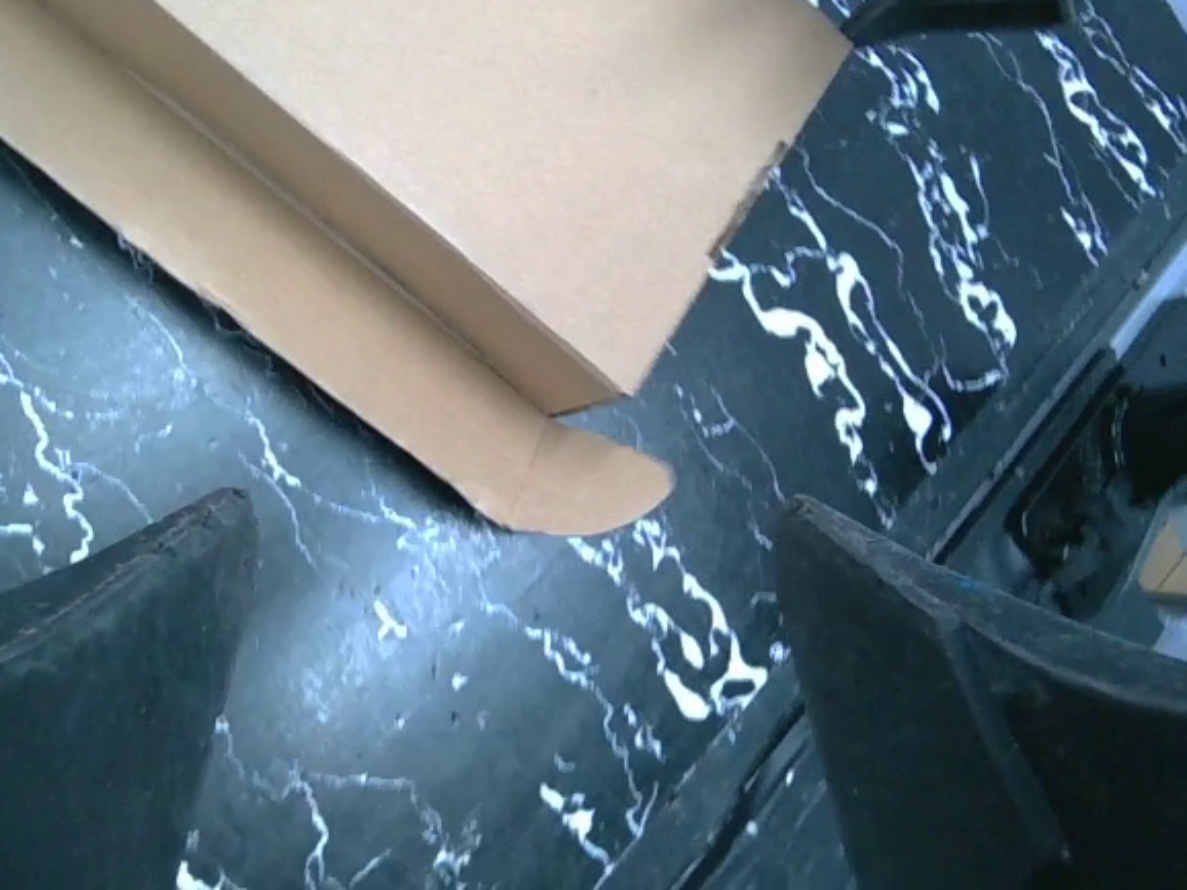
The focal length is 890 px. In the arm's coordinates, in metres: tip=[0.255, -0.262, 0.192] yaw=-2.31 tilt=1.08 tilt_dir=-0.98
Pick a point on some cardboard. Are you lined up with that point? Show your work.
Cardboard: at (424, 118)
Where the gripper would land if it went straight down: (316, 526)
Offset right in the image: about 0.016 m
Offset up in the image: about 0.125 m
Image right, in the arm's axes = (cos(yaw), sin(yaw)) = (cos(-2.31), sin(-2.31)) = (-0.674, -0.739)
Image up, in the arm's axes = (-sin(yaw), cos(yaw)) = (0.739, -0.674)
Move = offset right * image right + offset up * image up = 0.016 * (-0.674, -0.739) + 0.125 * (0.739, -0.674) = (0.082, -0.096) m
Target = tip + move = (0.255, -0.262) + (0.082, -0.096) = (0.337, -0.358) m
Distance to move = sqrt(0.082^2 + (-0.096)^2) = 0.126 m
Lined up (within 0.02 m)? 0.126 >= 0.02, so no
